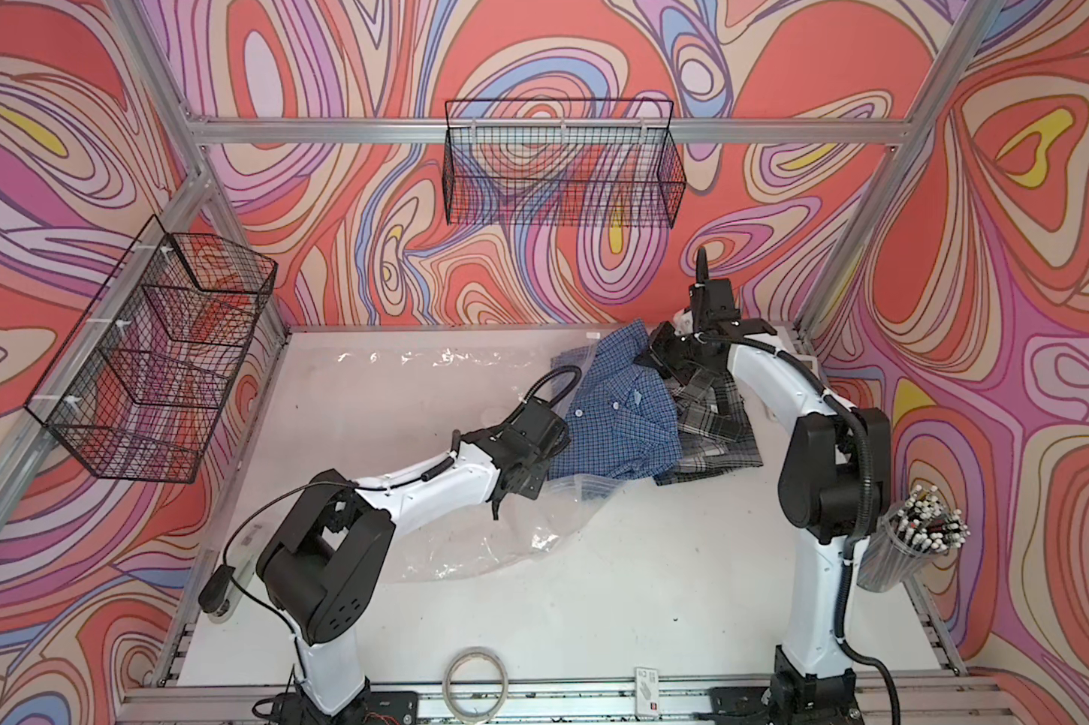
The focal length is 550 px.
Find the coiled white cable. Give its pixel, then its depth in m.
(470, 718), 0.742 m
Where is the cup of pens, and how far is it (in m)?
(925, 524), 0.759 m
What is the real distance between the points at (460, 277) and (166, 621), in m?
0.791
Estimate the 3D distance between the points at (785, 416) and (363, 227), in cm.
82.5
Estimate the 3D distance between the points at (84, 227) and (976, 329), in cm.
123.3
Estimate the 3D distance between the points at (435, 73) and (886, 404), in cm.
96.0
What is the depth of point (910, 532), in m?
0.738
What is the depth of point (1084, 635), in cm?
65.0
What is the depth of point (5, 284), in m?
0.599
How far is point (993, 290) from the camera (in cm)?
76.4
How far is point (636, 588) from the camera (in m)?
0.865
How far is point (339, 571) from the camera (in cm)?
46.9
